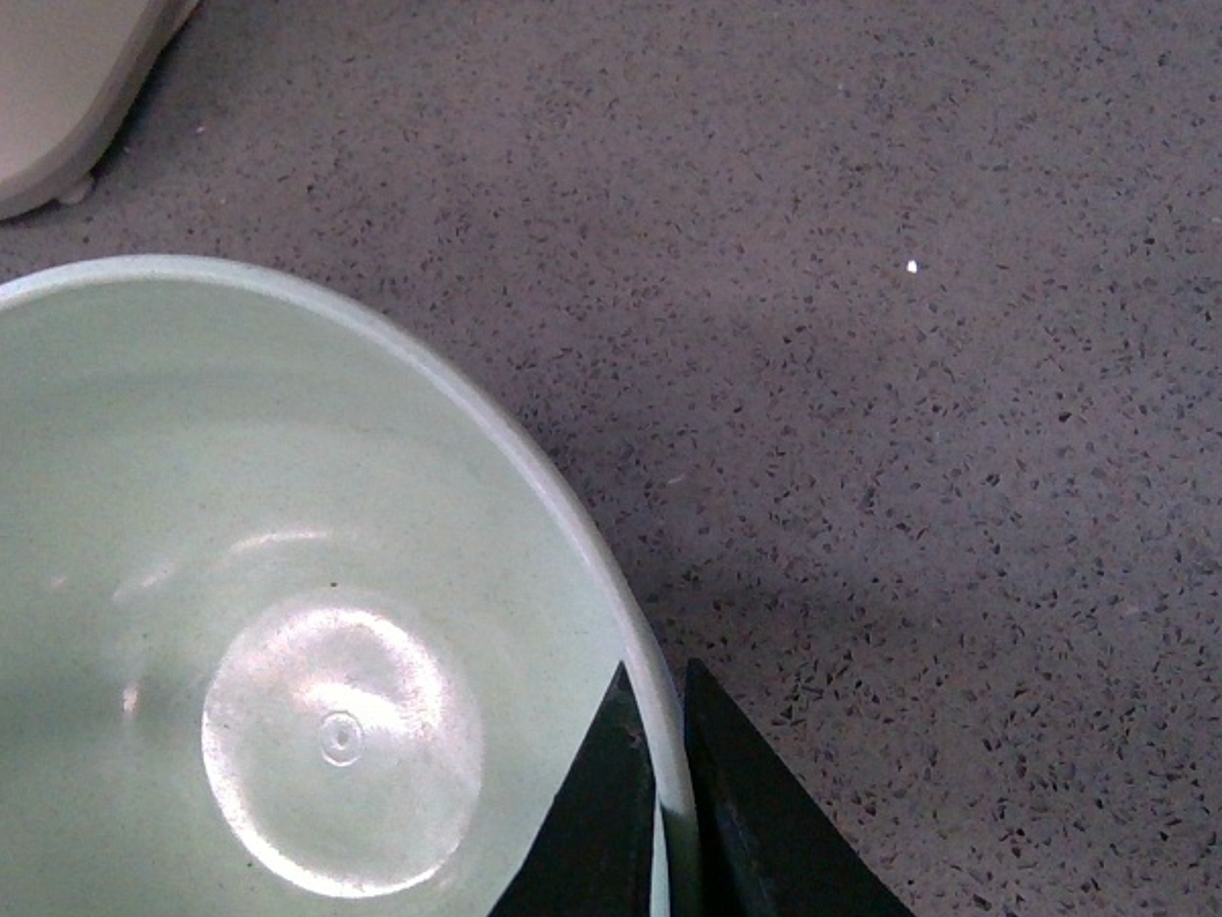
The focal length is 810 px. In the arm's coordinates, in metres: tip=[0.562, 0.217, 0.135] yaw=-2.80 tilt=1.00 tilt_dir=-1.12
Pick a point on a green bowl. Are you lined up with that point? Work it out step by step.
Green bowl: pixel (278, 626)
Spot straight below the gripper: (634, 680)
Error right in the picture ~ -0.068 m
Error up in the picture ~ 0.020 m
Picture right, in the arm's axes = (cos(yaw), sin(yaw)) = (cos(-2.80), sin(-2.80)) = (-0.942, -0.335)
Picture up, in the arm's axes = (-sin(yaw), cos(yaw)) = (0.335, -0.942)
Move = error right * picture right + error up * picture up = -0.068 * (-0.942, -0.335) + 0.020 * (0.335, -0.942) = (0.071, 0.004) m
Target = tip + move = (0.562, 0.217) + (0.071, 0.004) = (0.633, 0.221) m
Length of the move = sqrt(0.071**2 + 0.004**2) = 0.071 m
Lined up (within 0.02 m)? 0.071 >= 0.02, so no
